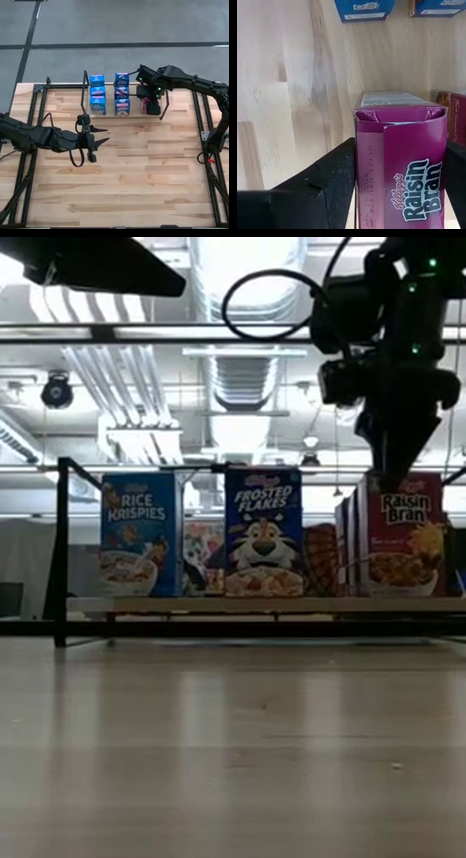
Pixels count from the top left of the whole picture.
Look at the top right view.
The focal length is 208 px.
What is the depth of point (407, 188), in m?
0.091
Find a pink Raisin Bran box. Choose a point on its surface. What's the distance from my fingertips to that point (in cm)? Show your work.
Where the fingertips would meet: at (402, 148), depth ≈ 10.9 cm
Pink Raisin Bran box: at (399, 166), depth ≈ 8.9 cm
Ahead = object depth − fingertip depth = 8.9 − 10.9 = -2.0 cm
Right of the fingertips ≈ -0.3 cm
Down from the fingertips ≈ 0.4 cm
Straight-line distance = √(ahead² + right² + down²) = √((-2.0)² + (-0.3)² + 0.4²) = 2.1 cm
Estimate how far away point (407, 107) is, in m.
0.094
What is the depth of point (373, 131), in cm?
8.8
